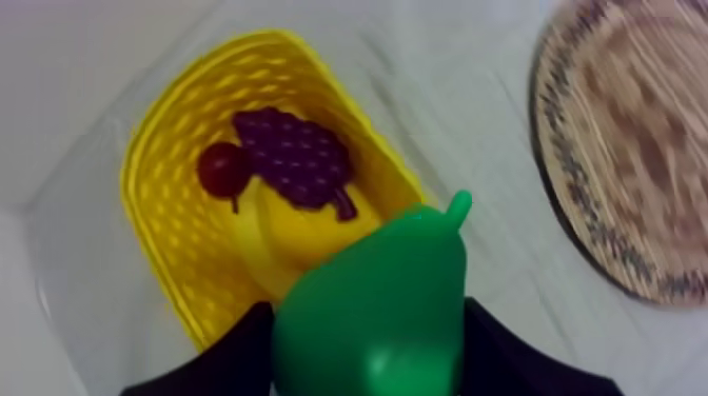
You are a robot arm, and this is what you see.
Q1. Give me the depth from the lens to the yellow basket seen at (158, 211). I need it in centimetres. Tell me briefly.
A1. 32.1 cm or so.

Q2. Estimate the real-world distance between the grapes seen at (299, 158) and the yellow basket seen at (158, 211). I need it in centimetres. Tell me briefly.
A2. Somewhere around 13.1 cm.

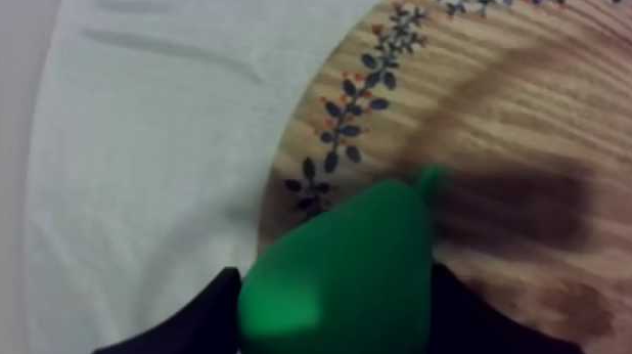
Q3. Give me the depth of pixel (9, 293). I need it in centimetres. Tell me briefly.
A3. 26.6 cm or so.

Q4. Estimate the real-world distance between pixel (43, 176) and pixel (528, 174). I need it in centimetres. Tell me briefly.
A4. Somewhere around 34.1 cm.

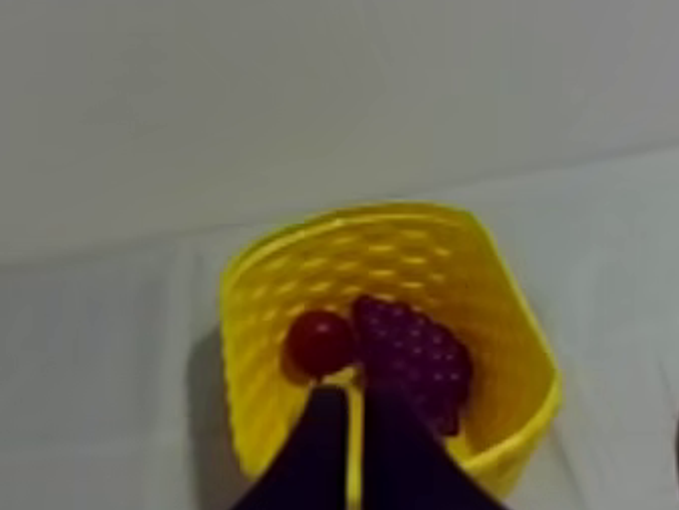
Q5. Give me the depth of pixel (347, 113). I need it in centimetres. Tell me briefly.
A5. 70.1 cm or so.

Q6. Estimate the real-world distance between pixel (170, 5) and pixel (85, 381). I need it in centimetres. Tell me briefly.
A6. Somewhere around 32.5 cm.

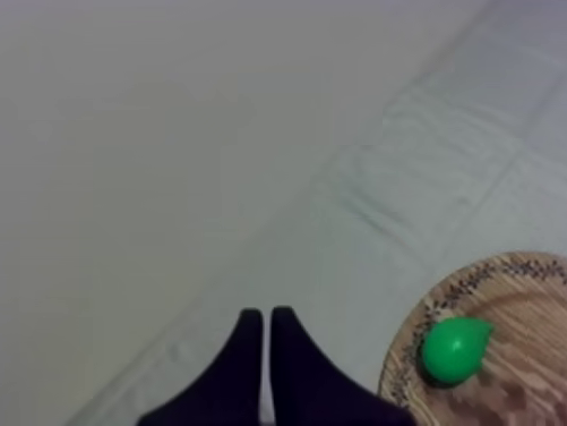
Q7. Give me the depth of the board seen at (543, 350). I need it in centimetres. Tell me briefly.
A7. 42.1 cm or so.

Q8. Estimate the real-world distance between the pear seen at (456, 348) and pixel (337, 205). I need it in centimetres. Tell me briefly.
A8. Somewhere around 28.9 cm.

